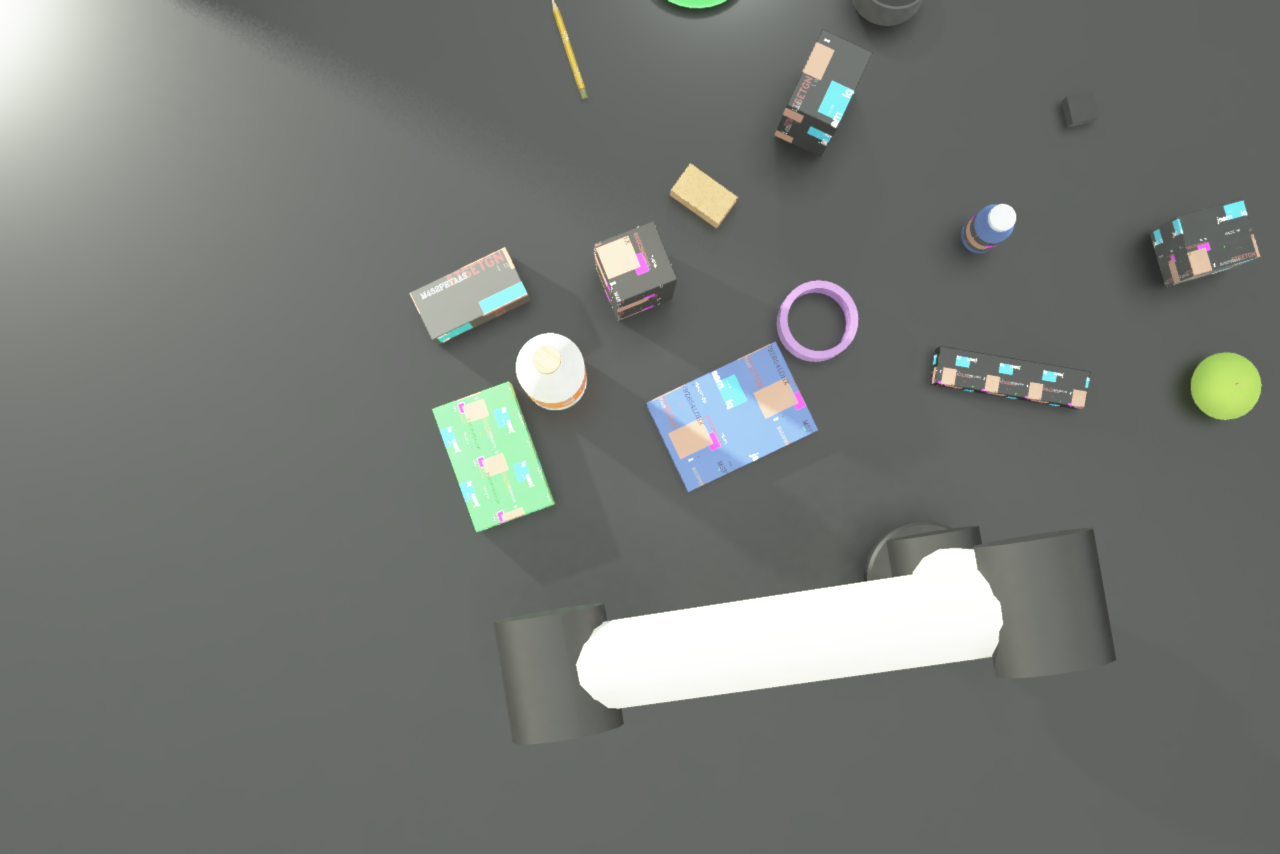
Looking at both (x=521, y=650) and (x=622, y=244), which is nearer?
(x=521, y=650)

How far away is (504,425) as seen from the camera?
2.215 metres

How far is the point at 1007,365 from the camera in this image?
225.0 centimetres

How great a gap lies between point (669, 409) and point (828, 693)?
394mm

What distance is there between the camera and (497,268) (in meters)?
2.216

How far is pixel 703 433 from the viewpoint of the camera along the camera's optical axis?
2257 millimetres

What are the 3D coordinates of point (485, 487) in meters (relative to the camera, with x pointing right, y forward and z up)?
(-0.182, 2.212, -0.071)

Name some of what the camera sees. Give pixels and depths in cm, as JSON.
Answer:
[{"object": "box", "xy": [703, 195], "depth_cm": 225.5}]

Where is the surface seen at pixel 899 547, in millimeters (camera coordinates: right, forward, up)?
(292, 2109, -136)

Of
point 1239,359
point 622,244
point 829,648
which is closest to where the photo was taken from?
point 829,648

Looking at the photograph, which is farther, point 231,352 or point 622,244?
point 231,352

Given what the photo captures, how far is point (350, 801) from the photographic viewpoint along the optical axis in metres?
2.255

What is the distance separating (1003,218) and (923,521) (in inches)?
14.71

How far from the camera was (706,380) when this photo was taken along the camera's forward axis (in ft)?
7.414

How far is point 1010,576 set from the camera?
1.623m

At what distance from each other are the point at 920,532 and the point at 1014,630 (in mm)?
619

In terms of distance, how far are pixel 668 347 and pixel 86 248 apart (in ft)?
2.359

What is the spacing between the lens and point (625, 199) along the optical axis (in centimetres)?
229.2
